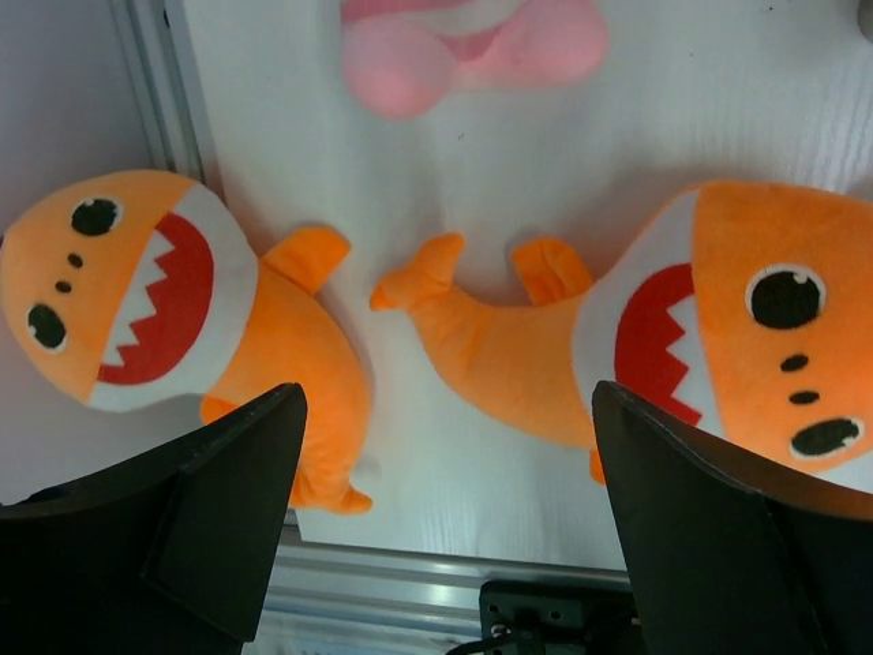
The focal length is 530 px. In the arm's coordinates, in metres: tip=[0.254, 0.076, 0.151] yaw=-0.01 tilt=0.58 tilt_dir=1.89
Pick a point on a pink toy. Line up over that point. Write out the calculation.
Pink toy: pixel (411, 51)
Where the gripper would land: (506, 280)
Gap right in the image ≈ -0.026 m
Gap up in the image ≈ 0.098 m
Image right, in the arm's axes = (cos(yaw), sin(yaw)) = (cos(-0.01), sin(-0.01)) = (1.000, -0.010)
Image up, in the arm's axes = (-sin(yaw), cos(yaw)) = (0.010, 1.000)
Move = gap right × image right + gap up × image up = -0.026 × (1.000, -0.010) + 0.098 × (0.010, 1.000) = (-0.025, 0.098) m
Target = tip + move = (0.254, 0.076) + (-0.025, 0.098) = (0.229, 0.174) m
Distance to move = √((-0.025)² + 0.098²) = 0.101 m
Lined up already (within 0.02 m)? 0.101 ≥ 0.02, so no
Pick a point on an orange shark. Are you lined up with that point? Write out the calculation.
Orange shark: pixel (141, 300)
Where the gripper would land: (506, 280)
Gap right in the image ≈ -0.148 m
Gap up in the image ≈ 0.006 m (as if seen from straight overhead; perspective puts the point's pixel below the landing spot)
Image right, in the arm's axes = (cos(yaw), sin(yaw)) = (cos(-0.01), sin(-0.01)) = (1.000, -0.010)
Image up, in the arm's axes = (-sin(yaw), cos(yaw)) = (0.010, 1.000)
Move = gap right × image right + gap up × image up = -0.148 × (1.000, -0.010) + 0.006 × (0.010, 1.000) = (-0.148, 0.007) m
Target = tip + move = (0.254, 0.076) + (-0.148, 0.007) = (0.106, 0.083) m
Distance to move = √((-0.148)² + 0.007²) = 0.148 m
Lined up (within 0.02 m)? 0.148 ≥ 0.02, so no
